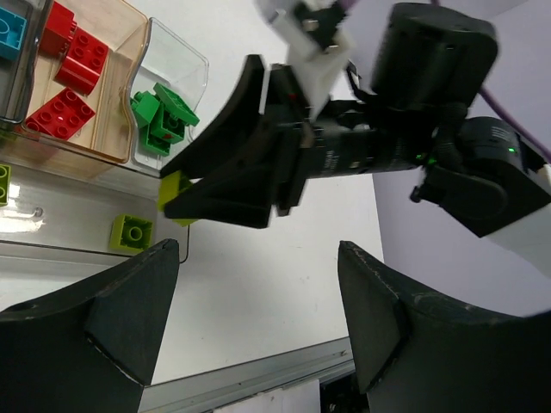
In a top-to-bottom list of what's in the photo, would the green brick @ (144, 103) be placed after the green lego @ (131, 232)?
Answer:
No
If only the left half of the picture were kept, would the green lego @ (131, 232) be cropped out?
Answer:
No
